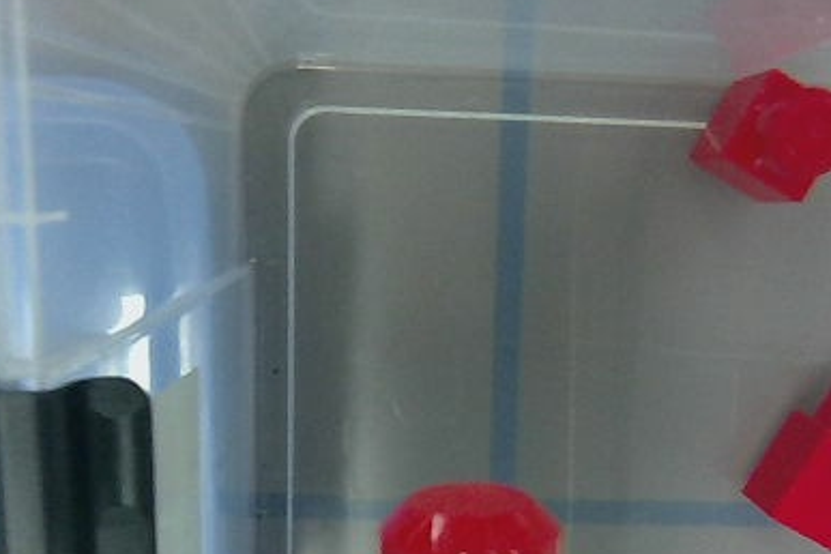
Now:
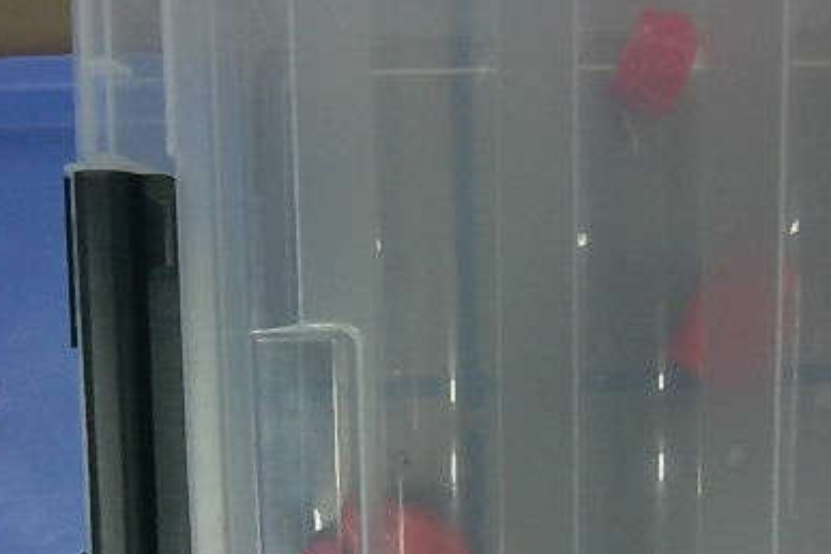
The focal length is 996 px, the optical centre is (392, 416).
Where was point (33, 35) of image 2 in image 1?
out of view
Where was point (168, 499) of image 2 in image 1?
out of view
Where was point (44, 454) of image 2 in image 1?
out of view
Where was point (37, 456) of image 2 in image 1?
out of view
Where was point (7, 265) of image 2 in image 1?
out of view
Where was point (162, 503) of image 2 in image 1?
out of view
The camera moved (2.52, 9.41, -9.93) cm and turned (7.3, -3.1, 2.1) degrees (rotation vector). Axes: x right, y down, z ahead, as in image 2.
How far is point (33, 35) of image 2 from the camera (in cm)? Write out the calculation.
Same point in image 1: out of view, so can't triangulate
Depth ≈ 45.8 cm
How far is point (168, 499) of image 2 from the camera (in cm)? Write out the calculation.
Same point in image 1: out of view, so can't triangulate
Depth ≈ 31.4 cm
